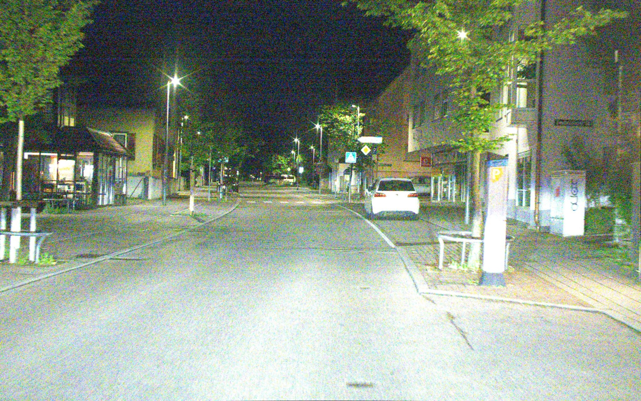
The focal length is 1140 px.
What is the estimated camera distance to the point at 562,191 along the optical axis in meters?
30.2

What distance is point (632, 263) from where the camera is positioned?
19.9m

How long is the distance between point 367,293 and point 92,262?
654 centimetres

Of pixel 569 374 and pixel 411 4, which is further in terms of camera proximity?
pixel 411 4

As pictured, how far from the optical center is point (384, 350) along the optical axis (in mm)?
10577

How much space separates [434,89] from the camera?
63.7 metres

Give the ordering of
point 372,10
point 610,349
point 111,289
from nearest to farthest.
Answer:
point 610,349
point 111,289
point 372,10

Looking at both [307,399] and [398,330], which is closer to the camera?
[307,399]

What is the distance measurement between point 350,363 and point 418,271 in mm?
8975

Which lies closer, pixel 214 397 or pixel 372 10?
pixel 214 397

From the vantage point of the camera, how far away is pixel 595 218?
2851 cm

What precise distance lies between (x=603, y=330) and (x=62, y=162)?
46.4 meters

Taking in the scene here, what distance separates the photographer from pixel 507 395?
27.4ft

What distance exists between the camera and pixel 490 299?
14676mm

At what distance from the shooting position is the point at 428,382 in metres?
8.98

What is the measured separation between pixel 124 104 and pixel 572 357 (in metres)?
54.6

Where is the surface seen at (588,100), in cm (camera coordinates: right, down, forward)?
(730, -257, 3089)

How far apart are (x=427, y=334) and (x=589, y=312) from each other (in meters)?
2.90

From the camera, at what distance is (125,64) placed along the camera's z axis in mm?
65377

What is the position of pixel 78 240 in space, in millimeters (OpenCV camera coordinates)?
(-5376, 985, 25618)

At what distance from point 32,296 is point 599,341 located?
7355mm

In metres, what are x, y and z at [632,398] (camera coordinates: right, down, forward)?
(2.28, 1.45, 8.29)

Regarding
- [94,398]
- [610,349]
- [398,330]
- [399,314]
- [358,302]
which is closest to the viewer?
[94,398]
